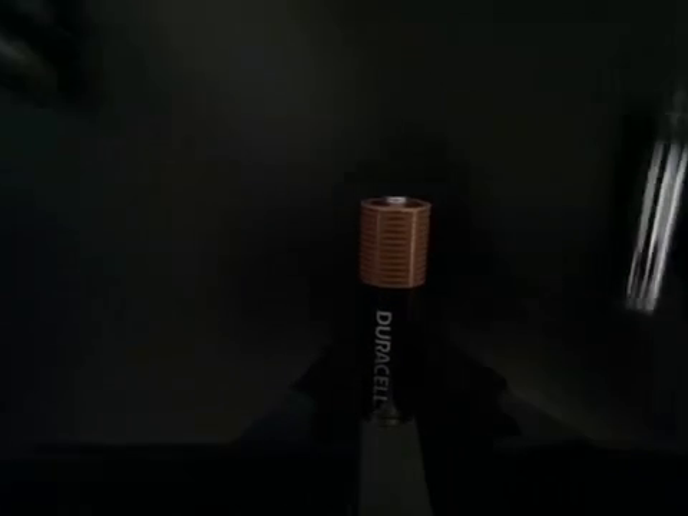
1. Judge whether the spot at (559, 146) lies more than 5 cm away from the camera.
Yes
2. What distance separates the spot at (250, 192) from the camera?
The depth is 12.7 cm.
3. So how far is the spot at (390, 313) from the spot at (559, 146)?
It's about 6.1 cm.
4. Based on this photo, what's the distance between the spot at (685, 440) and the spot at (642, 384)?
Close to 1.9 cm.
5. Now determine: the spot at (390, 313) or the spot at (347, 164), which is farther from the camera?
I'd go with the spot at (347, 164).
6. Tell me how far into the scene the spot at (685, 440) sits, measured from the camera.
Maybe 12.2 cm.
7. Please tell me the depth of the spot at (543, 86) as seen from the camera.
11.3 cm, roughly.
